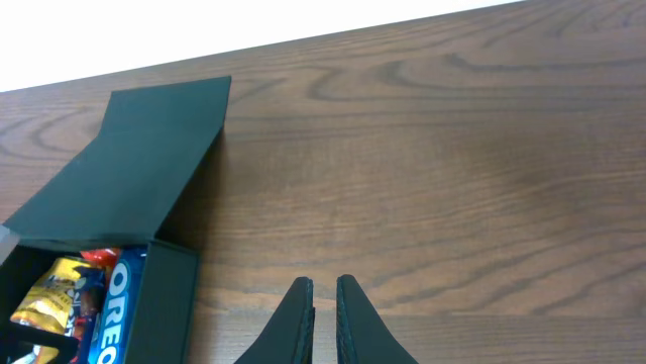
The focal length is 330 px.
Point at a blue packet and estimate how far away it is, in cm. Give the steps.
Pixel: (111, 340)
Edges: (105, 303), (134, 309)
Apparent size = √((134 − 105)² + (309 − 303)²) = 30 px
True size ≈ 2.7 cm
Depth = focal length × true size / apparent size = 330 × 2.7 / 30 = 29.7 cm
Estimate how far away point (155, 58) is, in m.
0.499
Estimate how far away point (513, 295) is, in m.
0.283
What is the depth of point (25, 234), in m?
0.325
